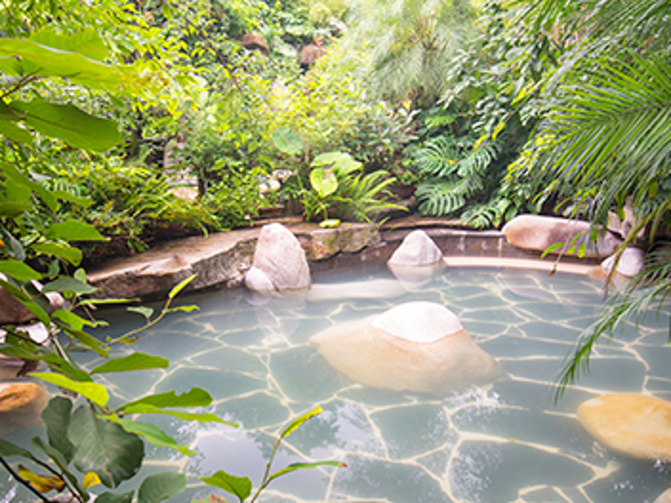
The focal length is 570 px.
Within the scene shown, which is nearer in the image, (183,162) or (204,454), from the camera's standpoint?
(204,454)

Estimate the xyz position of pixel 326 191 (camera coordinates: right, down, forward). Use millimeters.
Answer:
(-148, -791, 7663)

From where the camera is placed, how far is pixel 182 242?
6.05 meters

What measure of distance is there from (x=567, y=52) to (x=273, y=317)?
3.33m

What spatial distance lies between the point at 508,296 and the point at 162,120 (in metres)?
3.97

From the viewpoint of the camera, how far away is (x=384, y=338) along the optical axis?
4396 millimetres

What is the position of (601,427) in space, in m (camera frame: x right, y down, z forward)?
(1.47, 0.99, 3.30)

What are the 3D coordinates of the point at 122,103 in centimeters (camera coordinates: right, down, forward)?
(-163, -112, 429)

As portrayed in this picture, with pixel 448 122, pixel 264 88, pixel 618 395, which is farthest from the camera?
pixel 448 122

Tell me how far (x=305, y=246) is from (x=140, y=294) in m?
2.38

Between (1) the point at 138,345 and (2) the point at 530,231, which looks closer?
(1) the point at 138,345

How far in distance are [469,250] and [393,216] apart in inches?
58.4

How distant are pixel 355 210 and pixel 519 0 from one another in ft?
17.7

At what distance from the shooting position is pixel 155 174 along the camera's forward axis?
5790 mm

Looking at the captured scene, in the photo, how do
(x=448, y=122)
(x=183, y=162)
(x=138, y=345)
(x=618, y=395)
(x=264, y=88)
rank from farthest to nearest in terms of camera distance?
1. (x=448, y=122)
2. (x=183, y=162)
3. (x=138, y=345)
4. (x=618, y=395)
5. (x=264, y=88)

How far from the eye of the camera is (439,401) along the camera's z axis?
3697mm

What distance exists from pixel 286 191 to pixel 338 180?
29.7 inches

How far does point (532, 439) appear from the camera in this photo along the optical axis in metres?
3.27

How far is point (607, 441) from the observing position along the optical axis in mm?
3178

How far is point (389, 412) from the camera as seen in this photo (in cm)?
355

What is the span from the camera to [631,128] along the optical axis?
1.98m

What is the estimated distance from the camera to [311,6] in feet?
42.7

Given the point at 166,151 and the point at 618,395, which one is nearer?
the point at 618,395
